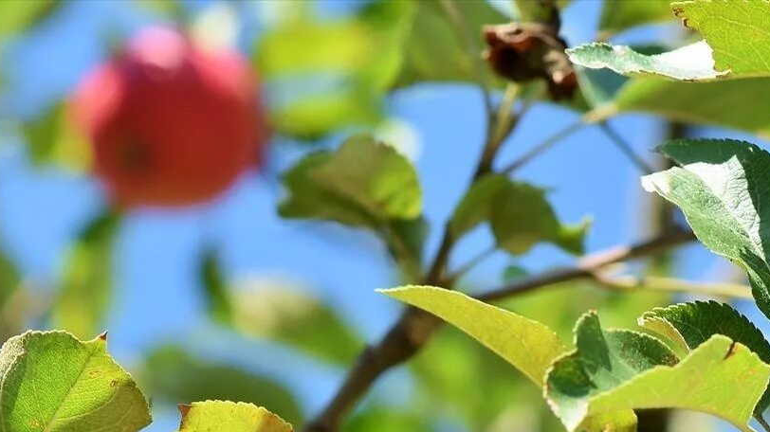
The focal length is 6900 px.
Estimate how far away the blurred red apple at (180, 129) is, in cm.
290.8
